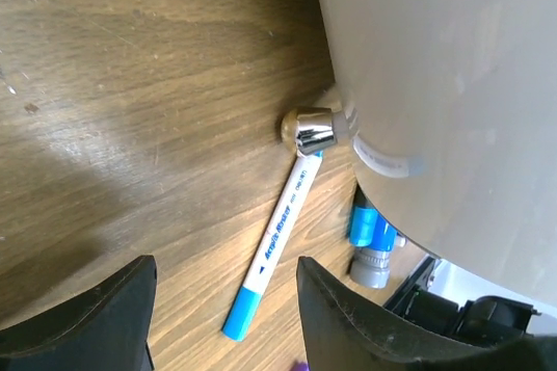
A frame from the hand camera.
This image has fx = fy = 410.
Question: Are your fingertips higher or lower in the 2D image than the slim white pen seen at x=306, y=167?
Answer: lower

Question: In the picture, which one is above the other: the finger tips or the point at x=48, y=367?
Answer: the finger tips

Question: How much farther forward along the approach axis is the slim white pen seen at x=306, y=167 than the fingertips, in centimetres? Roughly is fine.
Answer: approx. 9 cm

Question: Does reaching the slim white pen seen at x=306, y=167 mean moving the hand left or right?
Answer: right

